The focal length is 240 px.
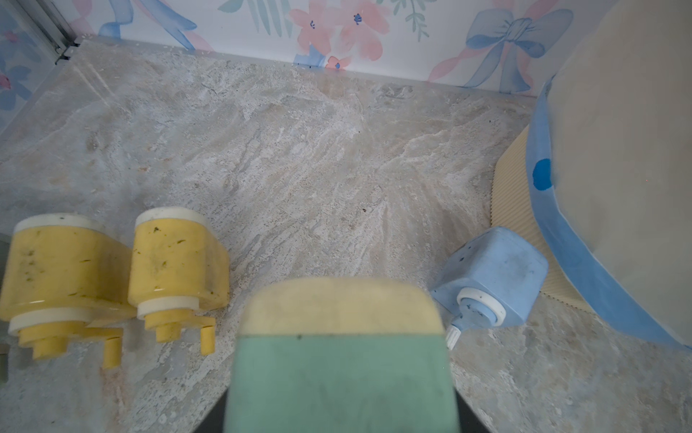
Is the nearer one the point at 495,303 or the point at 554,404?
the point at 495,303

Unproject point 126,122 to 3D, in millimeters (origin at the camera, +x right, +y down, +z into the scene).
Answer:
(-268, -114, 303)

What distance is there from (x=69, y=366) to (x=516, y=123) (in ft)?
1.958

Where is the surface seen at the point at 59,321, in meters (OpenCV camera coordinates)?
(-0.176, 0.059, 0.151)

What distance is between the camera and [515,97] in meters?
0.419

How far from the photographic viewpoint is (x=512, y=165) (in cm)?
29.7

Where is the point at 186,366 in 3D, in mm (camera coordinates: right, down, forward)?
(-133, 117, 208)

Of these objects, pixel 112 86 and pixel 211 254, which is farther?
pixel 112 86

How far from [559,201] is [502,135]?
0.687 ft

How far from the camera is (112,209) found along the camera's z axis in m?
0.256

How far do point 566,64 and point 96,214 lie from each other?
0.486 meters

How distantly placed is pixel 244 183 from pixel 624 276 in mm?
351

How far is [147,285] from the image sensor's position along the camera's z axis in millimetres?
154

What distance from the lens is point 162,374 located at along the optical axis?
204 mm

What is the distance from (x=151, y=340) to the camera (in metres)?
0.213

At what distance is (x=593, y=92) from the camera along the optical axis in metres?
0.188

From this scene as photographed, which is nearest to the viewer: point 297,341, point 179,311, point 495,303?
point 297,341

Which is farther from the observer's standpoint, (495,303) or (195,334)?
(195,334)

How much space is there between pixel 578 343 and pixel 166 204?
0.465m

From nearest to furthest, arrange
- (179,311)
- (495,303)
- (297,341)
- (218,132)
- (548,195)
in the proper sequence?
(297,341), (179,311), (495,303), (548,195), (218,132)

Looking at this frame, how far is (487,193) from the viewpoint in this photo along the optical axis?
323 millimetres

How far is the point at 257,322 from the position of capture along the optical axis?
0.061 m

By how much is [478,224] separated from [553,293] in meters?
0.100
